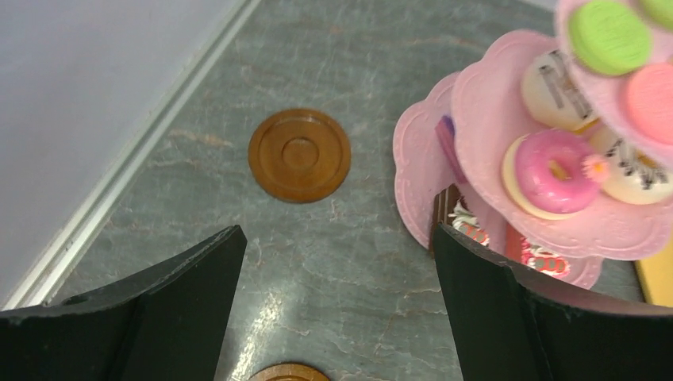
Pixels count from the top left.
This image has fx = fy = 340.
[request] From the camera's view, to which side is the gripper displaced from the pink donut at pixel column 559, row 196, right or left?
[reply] left
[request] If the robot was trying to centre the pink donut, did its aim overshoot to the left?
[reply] yes
